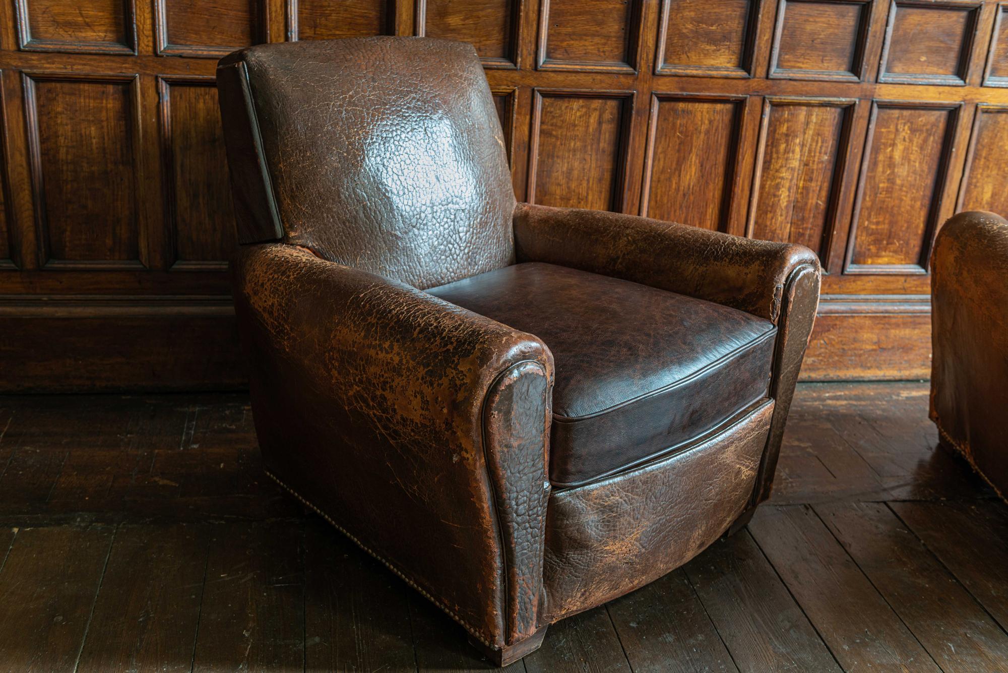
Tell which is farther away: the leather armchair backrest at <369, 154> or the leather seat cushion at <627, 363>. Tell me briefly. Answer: I think the leather armchair backrest.
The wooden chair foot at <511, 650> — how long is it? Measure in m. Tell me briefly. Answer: Approximately 0.11 m.
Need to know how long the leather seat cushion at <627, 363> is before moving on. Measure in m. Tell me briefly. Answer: That's around 0.65 m.
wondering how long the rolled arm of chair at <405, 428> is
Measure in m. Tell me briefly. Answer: I'd put the rolled arm of chair at <405, 428> at 0.79 m.
